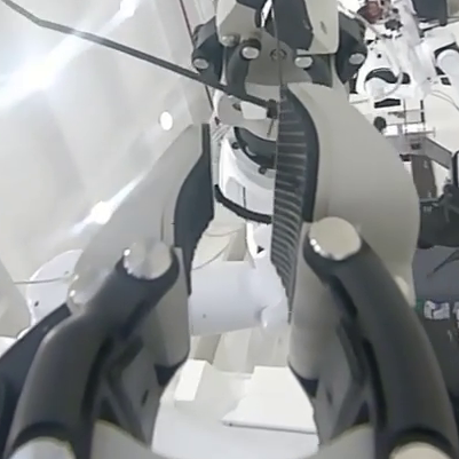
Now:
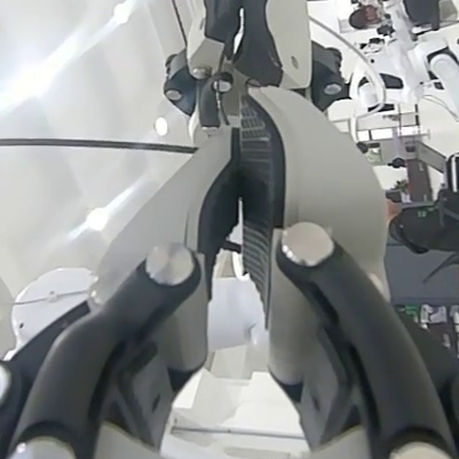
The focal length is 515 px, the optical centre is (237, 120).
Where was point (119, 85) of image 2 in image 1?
[124, 79]
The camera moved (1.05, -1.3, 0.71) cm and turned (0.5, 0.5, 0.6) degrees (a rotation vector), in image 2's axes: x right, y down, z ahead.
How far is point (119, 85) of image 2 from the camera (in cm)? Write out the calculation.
Match in image 1: (124, 79)
Lens distortion: small
Corrected for the turn = (124, 79) rotated by (-0.5, -0.5, -0.6) degrees = (119, 85)
Shift in x = 119 − 119 = 0 px, too small to triangulate
Estimated depth ≈ 841.5 cm
